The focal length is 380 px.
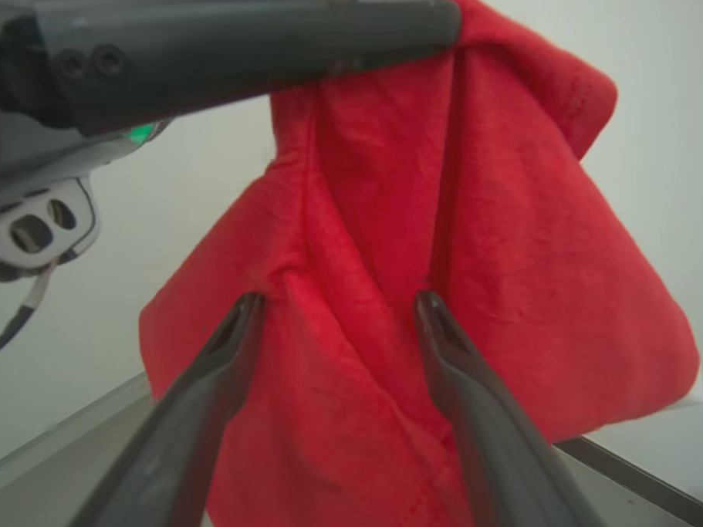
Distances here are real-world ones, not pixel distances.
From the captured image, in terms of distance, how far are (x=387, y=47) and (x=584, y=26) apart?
0.439m

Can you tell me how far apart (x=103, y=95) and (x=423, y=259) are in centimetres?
8.4

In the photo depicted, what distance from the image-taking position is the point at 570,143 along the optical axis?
10.8cm

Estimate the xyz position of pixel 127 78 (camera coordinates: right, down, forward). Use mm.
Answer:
(-43, -36, 76)

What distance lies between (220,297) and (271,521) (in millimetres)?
73

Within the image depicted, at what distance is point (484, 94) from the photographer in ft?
0.335

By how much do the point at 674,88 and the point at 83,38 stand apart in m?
0.479

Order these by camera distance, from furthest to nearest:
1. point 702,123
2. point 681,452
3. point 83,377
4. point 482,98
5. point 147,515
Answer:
point 83,377 > point 681,452 > point 702,123 > point 482,98 > point 147,515

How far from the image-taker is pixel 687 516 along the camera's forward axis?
0.469 m

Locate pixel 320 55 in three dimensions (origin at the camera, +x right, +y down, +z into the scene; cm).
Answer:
(-0.7, -4.4, 8.4)

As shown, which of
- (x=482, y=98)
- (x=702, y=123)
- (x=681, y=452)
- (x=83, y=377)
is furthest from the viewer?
(x=83, y=377)

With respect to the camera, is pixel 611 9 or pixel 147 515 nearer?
pixel 147 515

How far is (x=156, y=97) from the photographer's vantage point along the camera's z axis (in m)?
0.079

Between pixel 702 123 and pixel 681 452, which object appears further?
pixel 681 452

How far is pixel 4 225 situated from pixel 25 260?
0.43 inches

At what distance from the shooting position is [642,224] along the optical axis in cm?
41.9

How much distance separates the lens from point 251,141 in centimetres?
67.3

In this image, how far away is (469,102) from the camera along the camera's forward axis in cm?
10.4

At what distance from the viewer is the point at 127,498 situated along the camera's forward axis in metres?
0.056

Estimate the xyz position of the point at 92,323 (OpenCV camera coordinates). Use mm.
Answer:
(-402, 93, 580)

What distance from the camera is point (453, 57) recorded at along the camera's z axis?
0.102m

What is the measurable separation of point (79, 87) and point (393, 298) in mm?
88

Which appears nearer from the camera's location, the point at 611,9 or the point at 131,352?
the point at 611,9
